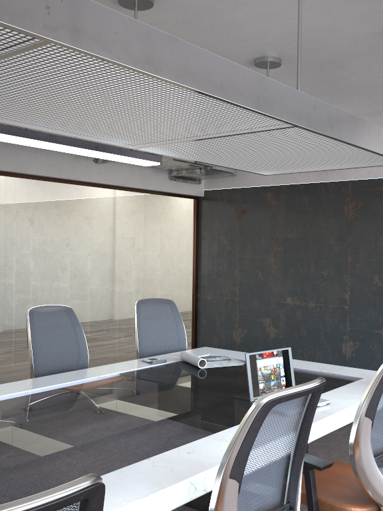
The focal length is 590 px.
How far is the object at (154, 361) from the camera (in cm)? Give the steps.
Opposite edges: (142, 361), (166, 361)
Actual span ≈ 18.1 cm
Span in pixels = 166 − 142 = 24 px
Distance from the camera = focal length × actual span ÷ span in pixels = 590 × 18.1 ÷ 24 = 445.0 cm
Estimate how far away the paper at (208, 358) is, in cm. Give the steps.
Opposite edges: (179, 356), (243, 364)
Actual span ≈ 48.5 cm
Span in pixels = √((243 − 179)² + (364 − 356)²) = 64 px
Distance from the camera = focal length × actual span ÷ span in pixels = 590 × 48.5 ÷ 64 = 447.1 cm
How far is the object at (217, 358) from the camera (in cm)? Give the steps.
Opposite edges: (203, 358), (230, 358)
Actual span ≈ 20.7 cm
Span in pixels = 230 − 203 = 27 px
Distance from the camera = focal length × actual span ÷ span in pixels = 590 × 20.7 ÷ 27 = 452.3 cm
